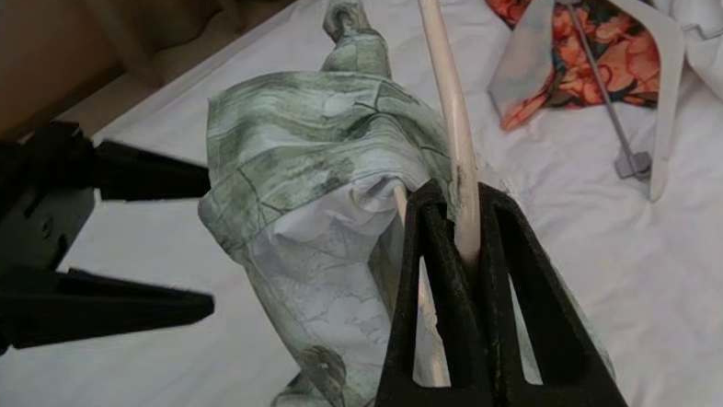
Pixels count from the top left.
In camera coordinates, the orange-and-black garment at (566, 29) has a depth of 36.2 in.
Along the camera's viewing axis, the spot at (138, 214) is 35.0 in out.
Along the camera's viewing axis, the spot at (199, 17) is 80.9 in out.
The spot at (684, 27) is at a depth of 32.8 in.
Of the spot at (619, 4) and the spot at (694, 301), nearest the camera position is the spot at (694, 301).
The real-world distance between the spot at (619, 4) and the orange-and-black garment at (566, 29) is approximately 3.4 in.
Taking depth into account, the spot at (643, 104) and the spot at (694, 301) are 12.4 in apart.
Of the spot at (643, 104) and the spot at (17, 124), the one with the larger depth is the spot at (17, 124).
